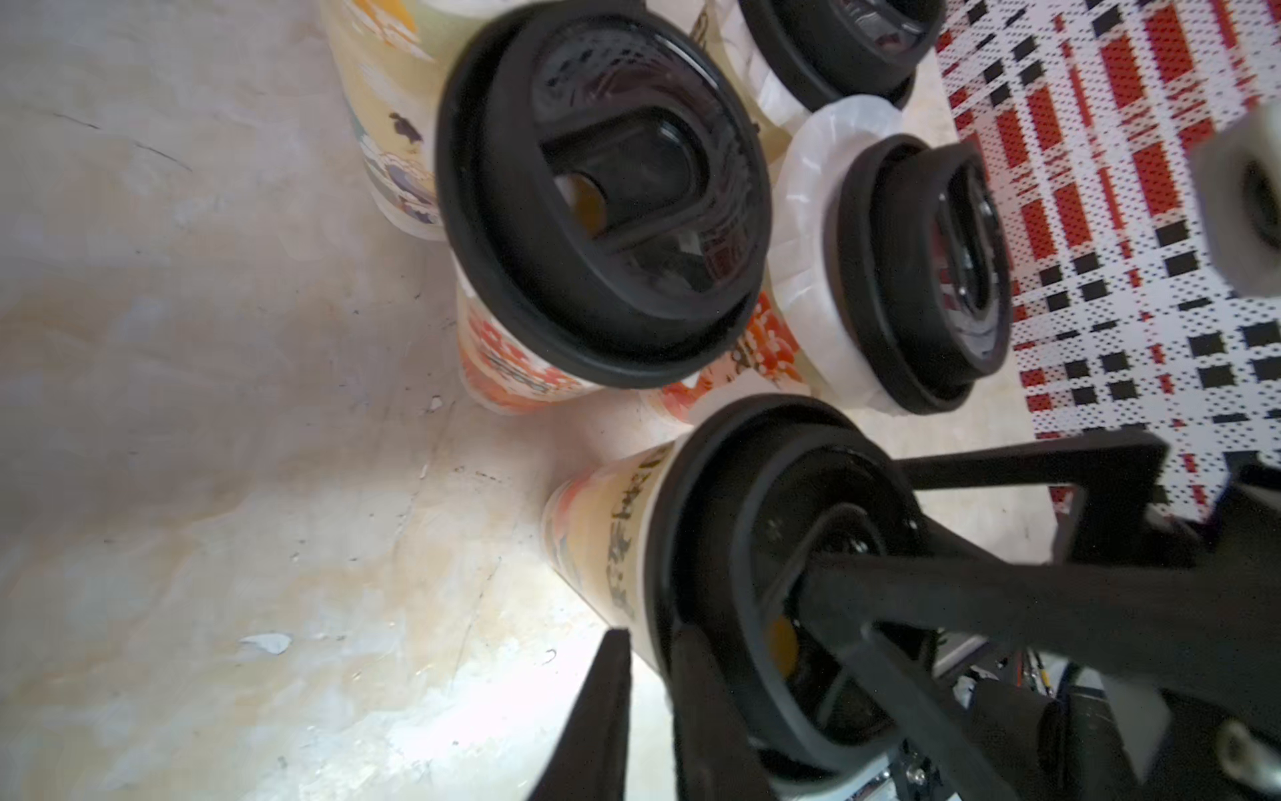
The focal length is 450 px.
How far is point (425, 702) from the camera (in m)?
0.217
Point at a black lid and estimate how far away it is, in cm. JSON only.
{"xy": [594, 115], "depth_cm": 9.5}
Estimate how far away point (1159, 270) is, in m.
0.473
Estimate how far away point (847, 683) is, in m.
0.105
